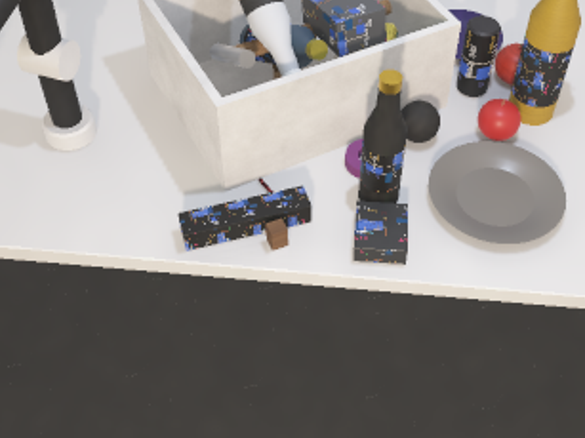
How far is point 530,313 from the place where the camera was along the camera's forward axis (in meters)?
2.024

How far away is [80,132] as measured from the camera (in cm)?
126.1

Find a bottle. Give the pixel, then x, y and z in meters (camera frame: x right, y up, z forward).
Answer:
(549, 44), at (0.381, 0.259, 1.186)

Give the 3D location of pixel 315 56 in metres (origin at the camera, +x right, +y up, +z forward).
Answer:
(0.034, 0.239, 1.193)

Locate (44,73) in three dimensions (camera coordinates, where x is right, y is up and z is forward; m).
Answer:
(-0.348, 0.206, 1.171)

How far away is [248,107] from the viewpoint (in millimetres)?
1123

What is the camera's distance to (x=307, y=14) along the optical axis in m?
1.264

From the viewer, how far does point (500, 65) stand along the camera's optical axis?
1.343 meters

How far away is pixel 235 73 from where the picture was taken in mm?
1392

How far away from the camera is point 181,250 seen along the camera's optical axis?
1.156 meters

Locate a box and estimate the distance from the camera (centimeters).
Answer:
[343,16], 118.2 centimeters

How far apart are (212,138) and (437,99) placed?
38.4cm

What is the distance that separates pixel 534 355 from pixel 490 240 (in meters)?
0.915

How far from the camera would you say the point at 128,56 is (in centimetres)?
142.7

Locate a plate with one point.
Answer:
(496, 193)

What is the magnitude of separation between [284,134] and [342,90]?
0.345ft
